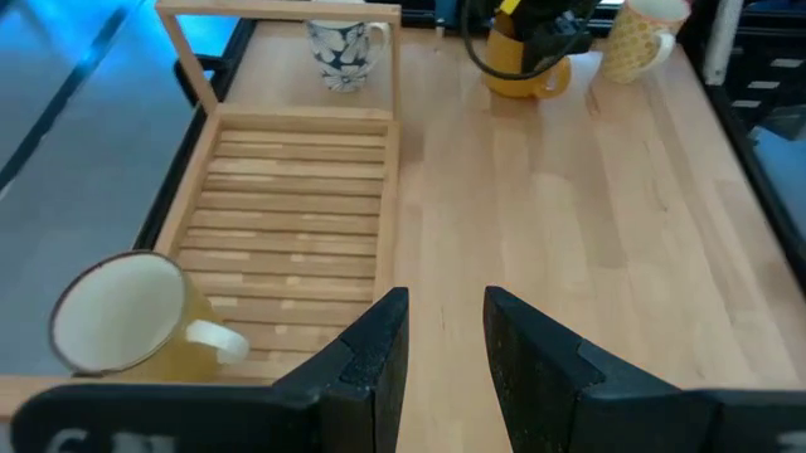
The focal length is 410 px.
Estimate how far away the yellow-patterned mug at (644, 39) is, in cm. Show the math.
Actual size ≈ 8.7 cm
Endpoints: (613, 25), (671, 51)
Size in the image = √((671 − 613)² + (51 − 25)²) = 64 px
Distance from the camera = focal length × actual size / size in the image = 410 × 8.7 / 64 = 55.7 cm
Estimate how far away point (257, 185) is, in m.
0.51
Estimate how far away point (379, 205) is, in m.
0.49
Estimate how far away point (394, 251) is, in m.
0.47
